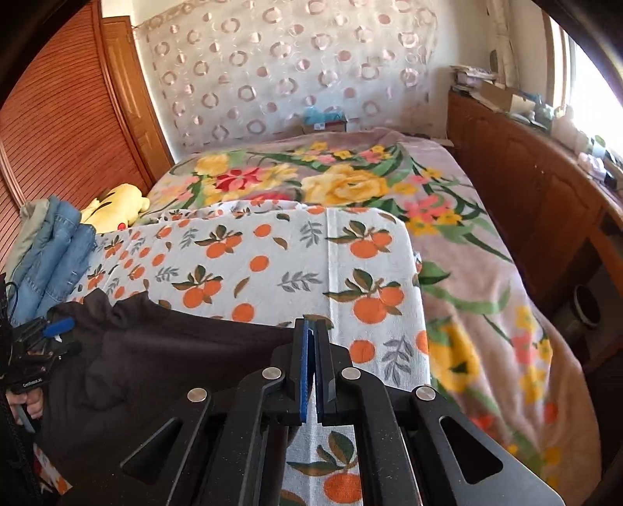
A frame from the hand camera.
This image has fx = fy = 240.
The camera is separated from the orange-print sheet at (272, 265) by 0.225 meters.
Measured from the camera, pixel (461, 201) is 0.677 meters away.
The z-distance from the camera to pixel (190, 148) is 1.868 meters.
